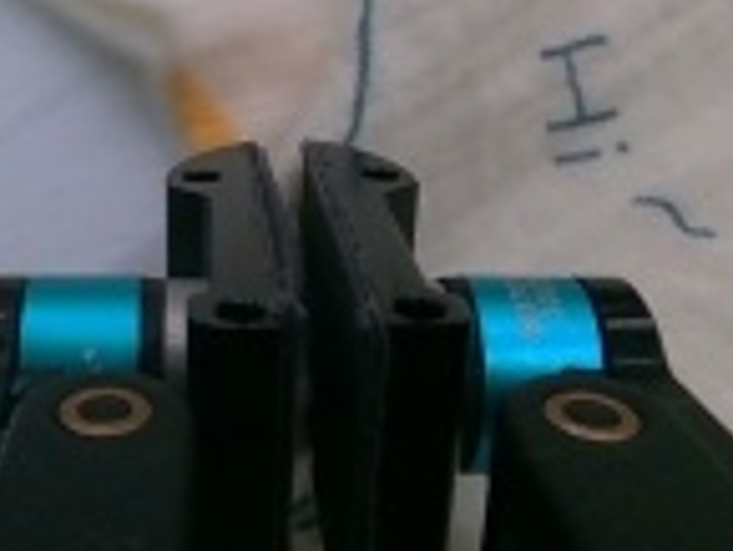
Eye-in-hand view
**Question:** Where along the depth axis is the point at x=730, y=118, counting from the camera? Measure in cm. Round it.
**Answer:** about 13 cm

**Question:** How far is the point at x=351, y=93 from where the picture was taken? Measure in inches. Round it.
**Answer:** about 4 in

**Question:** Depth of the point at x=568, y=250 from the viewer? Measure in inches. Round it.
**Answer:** about 4 in

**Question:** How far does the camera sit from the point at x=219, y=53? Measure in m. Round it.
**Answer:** about 0.12 m

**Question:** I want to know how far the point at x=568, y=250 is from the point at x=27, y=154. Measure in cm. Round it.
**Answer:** about 6 cm

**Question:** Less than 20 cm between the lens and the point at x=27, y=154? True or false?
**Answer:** true

